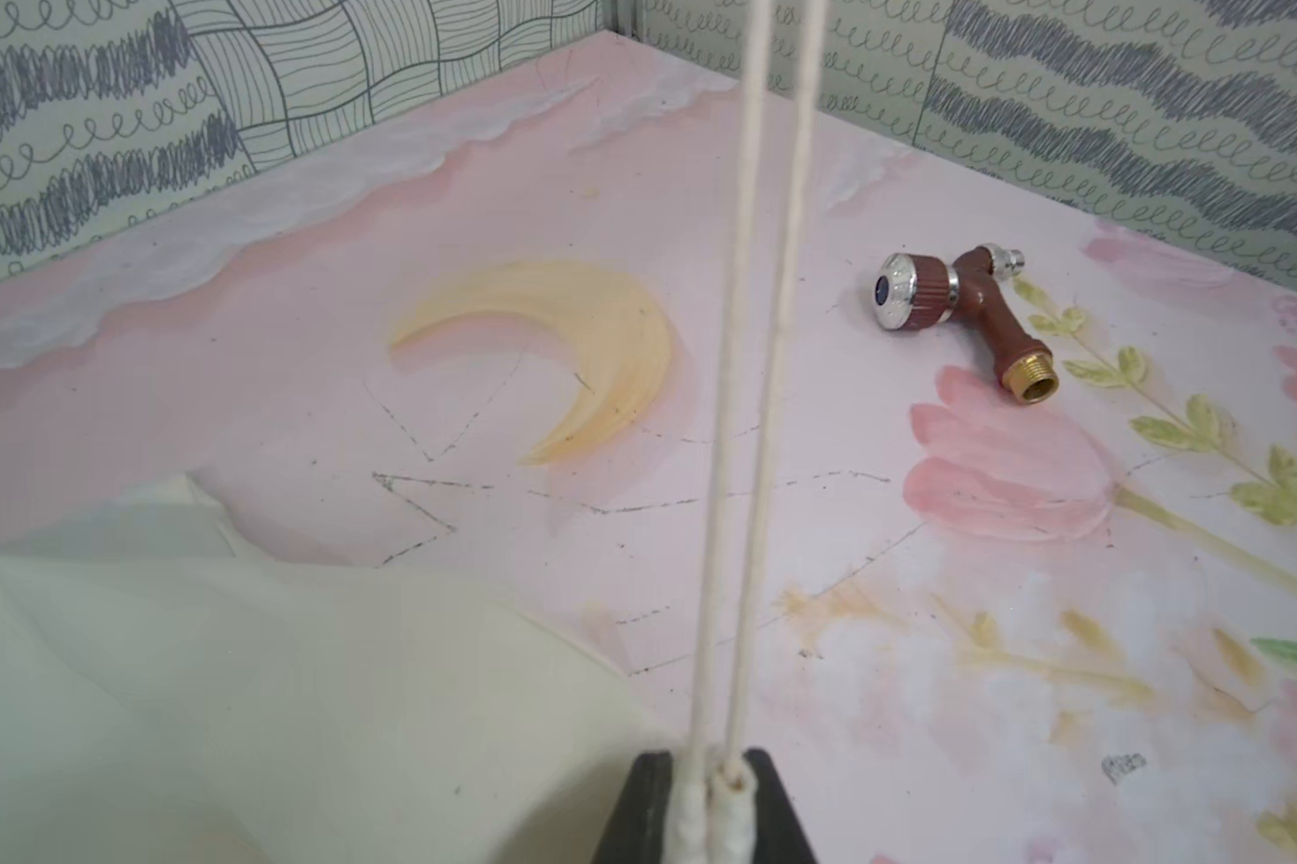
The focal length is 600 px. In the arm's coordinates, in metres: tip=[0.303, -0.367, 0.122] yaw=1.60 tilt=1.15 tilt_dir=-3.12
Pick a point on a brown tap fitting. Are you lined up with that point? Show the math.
Brown tap fitting: at (957, 299)
Spot straight below the gripper: (703, 784)
Offset right in the image ≈ 0.144 m
Offset up in the image ≈ 0.248 m
Image right, in the arm's axes = (cos(yaw), sin(yaw)) = (cos(1.60), sin(1.60)) = (-0.029, 1.000)
Image up, in the arm's axes = (-sin(yaw), cos(yaw)) = (-1.000, -0.029)
Move = offset right × image right + offset up × image up = 0.144 × (-0.029, 1.000) + 0.248 × (-1.000, -0.029) = (-0.252, 0.137) m
Target = tip + move = (0.303, -0.367) + (-0.252, 0.137) = (0.051, -0.230) m
Length of the move = √((-0.252)² + 0.137²) = 0.287 m
Lined up (within 0.02 m)? 0.287 ≥ 0.02, so no
